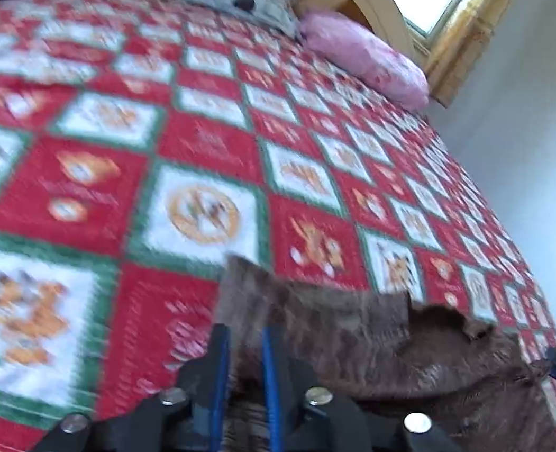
Would point (268, 290) be more than 32 cm from the camera in this shot?
[A] No
[B] Yes
Answer: A
need distance point (152, 105) to point (397, 330)
[A] 29.2 cm
[B] 41.3 cm
Answer: A
What distance separates point (397, 330) from the camera?
[A] 6.6 cm
[B] 21.0 cm
[C] 11.8 cm
[D] 3.7 cm
Answer: B
From the viewpoint of this shot, is point (152, 105) under 20 cm away?
[A] No
[B] Yes
Answer: A
